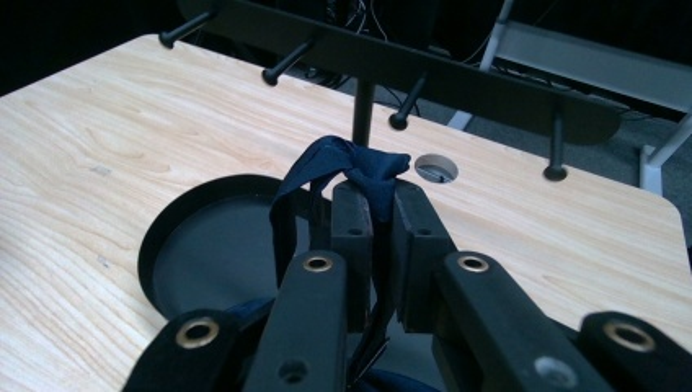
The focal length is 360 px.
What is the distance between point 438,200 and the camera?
1.213ft

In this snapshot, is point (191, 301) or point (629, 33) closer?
point (191, 301)

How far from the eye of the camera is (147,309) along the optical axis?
0.279 meters

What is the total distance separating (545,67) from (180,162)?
4.798ft

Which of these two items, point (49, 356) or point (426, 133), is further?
point (426, 133)

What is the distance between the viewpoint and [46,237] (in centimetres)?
32.2

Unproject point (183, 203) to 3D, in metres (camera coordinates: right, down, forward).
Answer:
(-0.148, 0.006, 0.326)

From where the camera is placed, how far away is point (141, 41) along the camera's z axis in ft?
1.924

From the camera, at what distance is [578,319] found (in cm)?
28.8

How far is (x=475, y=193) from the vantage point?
0.378 meters

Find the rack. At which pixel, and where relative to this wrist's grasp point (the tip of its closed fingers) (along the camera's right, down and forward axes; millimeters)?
(456, 77), offset (45, -66, 59)

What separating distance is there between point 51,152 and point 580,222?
57.7 cm

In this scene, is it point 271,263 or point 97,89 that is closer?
point 271,263

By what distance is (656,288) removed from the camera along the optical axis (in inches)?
12.17

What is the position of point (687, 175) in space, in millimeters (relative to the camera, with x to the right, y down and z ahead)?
(1340, -84, 1374)

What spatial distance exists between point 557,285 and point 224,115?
16.31 inches

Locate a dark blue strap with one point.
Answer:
(341, 167)

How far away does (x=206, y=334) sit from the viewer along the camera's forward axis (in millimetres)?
61

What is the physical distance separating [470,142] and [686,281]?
0.785 ft
